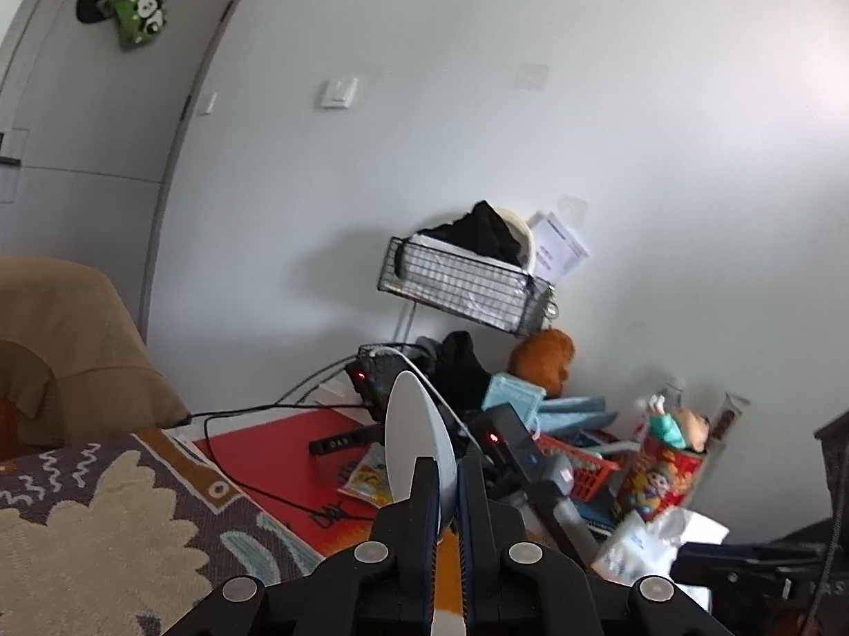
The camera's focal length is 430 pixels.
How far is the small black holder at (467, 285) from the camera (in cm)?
62.7
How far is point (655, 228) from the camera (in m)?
0.599
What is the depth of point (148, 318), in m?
1.348
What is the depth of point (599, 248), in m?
0.644
